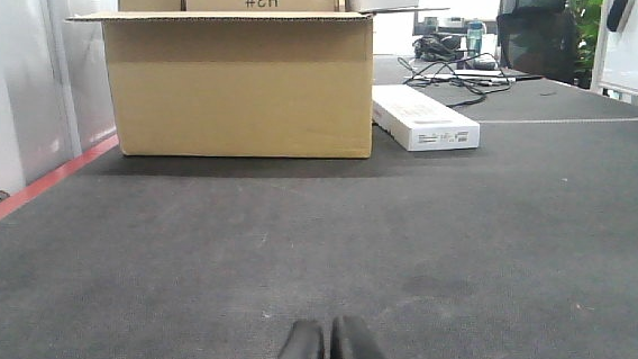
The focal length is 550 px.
how long the cardboard box at pixel [209, 83] is?
436 millimeters.

What's the depth to the cardboard box at pixel [209, 83]?
926 millimeters.

camera to the white box at pixel [421, 123] distance pls
1045 millimeters.

